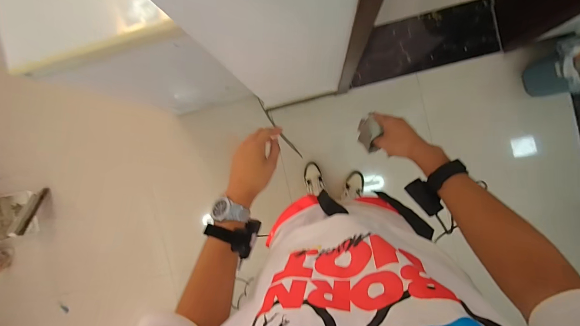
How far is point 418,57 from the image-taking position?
5.481 feet

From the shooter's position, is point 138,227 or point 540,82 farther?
point 138,227

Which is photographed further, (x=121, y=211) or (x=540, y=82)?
(x=121, y=211)

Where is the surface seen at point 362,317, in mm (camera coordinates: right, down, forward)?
(67, 142, 254)

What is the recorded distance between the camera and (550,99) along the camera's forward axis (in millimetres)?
1607

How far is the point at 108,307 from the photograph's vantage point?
6.497 ft

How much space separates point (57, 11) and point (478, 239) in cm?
130.7

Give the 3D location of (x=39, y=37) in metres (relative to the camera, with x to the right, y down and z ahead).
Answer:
(-0.784, -0.394, 0.863)

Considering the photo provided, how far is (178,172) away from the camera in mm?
2009

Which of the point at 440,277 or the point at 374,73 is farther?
the point at 374,73

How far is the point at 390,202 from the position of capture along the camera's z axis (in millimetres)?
727

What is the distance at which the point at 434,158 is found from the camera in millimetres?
488

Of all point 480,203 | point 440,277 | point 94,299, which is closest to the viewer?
point 440,277

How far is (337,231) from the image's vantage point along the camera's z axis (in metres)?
0.45

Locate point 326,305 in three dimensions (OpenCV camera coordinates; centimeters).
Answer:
(3.7, 14.4, 27.7)

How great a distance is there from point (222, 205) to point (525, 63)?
189.3 cm

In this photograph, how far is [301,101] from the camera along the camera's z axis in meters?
1.61

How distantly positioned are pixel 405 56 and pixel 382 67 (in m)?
0.14

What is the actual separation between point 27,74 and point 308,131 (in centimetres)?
125.6

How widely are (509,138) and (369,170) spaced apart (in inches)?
36.21

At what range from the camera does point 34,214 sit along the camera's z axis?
1738 mm

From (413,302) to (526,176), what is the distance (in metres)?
2.06

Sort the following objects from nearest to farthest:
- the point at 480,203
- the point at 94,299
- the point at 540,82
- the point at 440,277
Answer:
1. the point at 440,277
2. the point at 480,203
3. the point at 540,82
4. the point at 94,299
